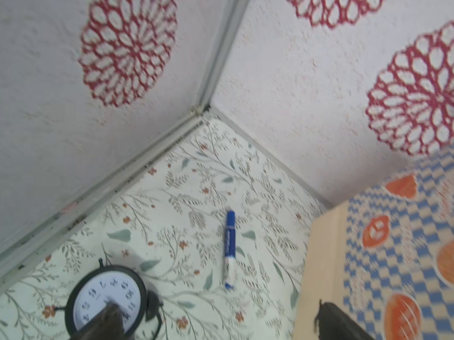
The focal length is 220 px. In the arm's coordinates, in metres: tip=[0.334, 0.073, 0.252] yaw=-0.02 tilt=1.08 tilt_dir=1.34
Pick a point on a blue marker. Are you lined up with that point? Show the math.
Blue marker: pixel (229, 244)
Where the gripper would land if lowered vertically: (152, 335)
Error right in the picture ≈ 0.105 m
Error up in the picture ≈ 0.124 m
Picture right, in the arm's axes = (cos(yaw), sin(yaw)) = (cos(-0.02), sin(-0.02)) = (1.000, -0.020)
Picture up, in the arm's axes = (-sin(yaw), cos(yaw)) = (0.020, 1.000)
Move = error right × picture right + error up × picture up = 0.105 × (1.000, -0.020) + 0.124 × (0.020, 1.000) = (0.107, 0.122) m
Target = tip + move = (0.334, 0.073) + (0.107, 0.122) = (0.441, 0.195) m
Length of the move = √(0.107² + 0.122²) = 0.162 m
Lined up (within 0.02 m)? 0.162 ≥ 0.02, so no
